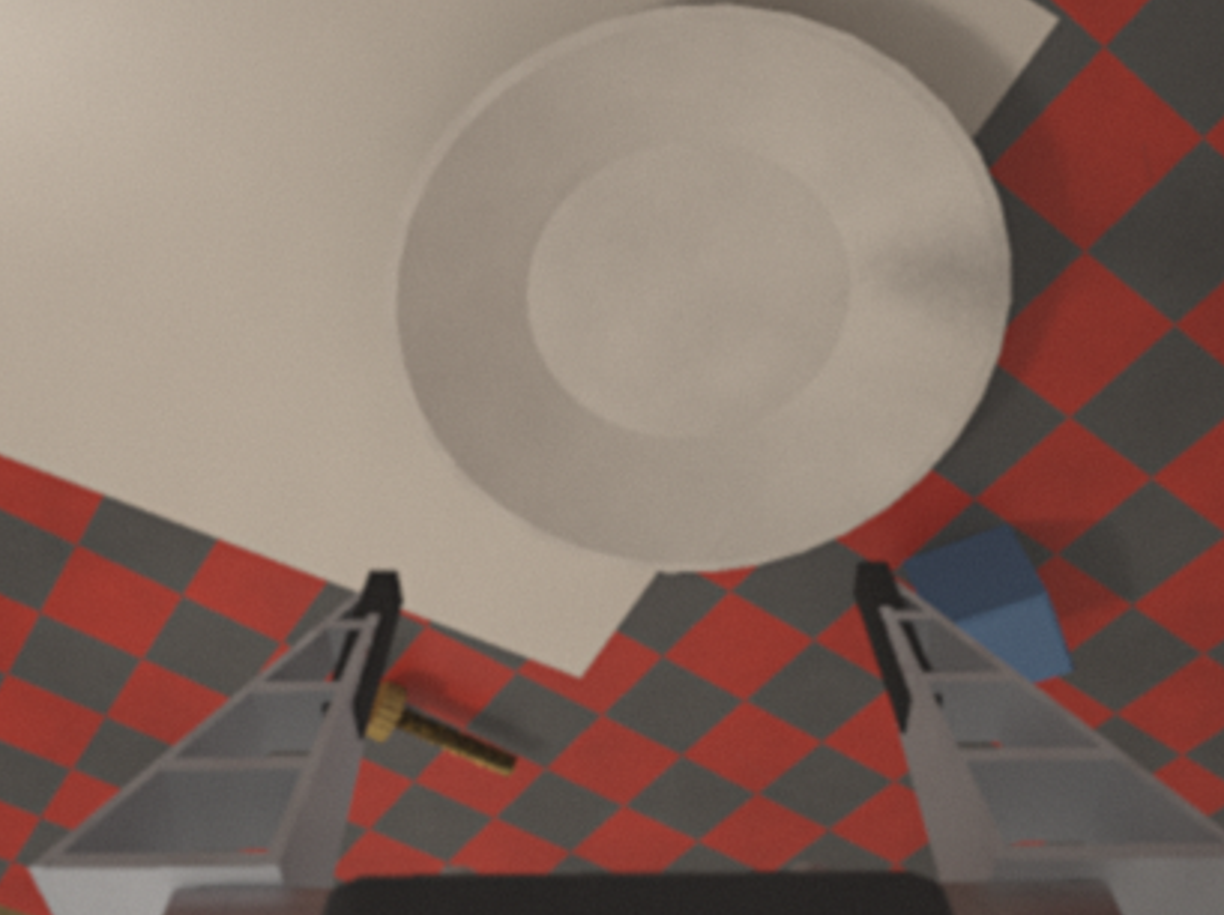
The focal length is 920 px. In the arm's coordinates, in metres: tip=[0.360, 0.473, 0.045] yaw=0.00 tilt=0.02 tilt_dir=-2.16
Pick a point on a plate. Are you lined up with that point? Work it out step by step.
Plate: at (695, 288)
Spot straight below the gripper: (624, 301)
Gap right in the image ≈ 0.018 m
Gap up in the image ≈ 0.003 m
Image right, in the arm's axes = (cos(yaw), sin(yaw)) = (cos(0.00), sin(0.00)) = (1.000, 0.000)
Image up, in the arm's axes = (-sin(yaw), cos(yaw)) = (0.000, 1.000)
Move = gap right × image right + gap up × image up = 0.018 × (1.000, 0.000) + 0.003 × (0.000, 1.000) = (0.018, 0.003) m
New position = tip + move = (0.360, 0.473) + (0.018, 0.003) = (0.378, 0.476) m
Length of the move = √(0.018² + 0.003²) = 0.018 m
Lined up (within 0.02 m)? 0.018 < 0.02, so yes
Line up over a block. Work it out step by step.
Block: at (995, 602)
Spot straight below the gripper: (624, 301)
Gap right in the image ≈ 0.103 m
Gap up in the image ≈ -0.085 m
Image right, in the arm's axes = (cos(yaw), sin(yaw)) = (cos(0.00), sin(0.00)) = (1.000, 0.000)
Image up, in the arm's axes = (-sin(yaw), cos(yaw)) = (0.000, 1.000)
Move = gap right × image right + gap up × image up = 0.103 × (1.000, 0.000) + (-0.085) × (0.000, 1.000) = (0.103, -0.085) m
New position = tip + move = (0.360, 0.473) + (0.103, -0.085) = (0.463, 0.388) m
Length of the move = √(0.103² + (-0.085)²) = 0.134 m
Lined up before the move (within 0.02 m)? 0.134 ≥ 0.02, so no
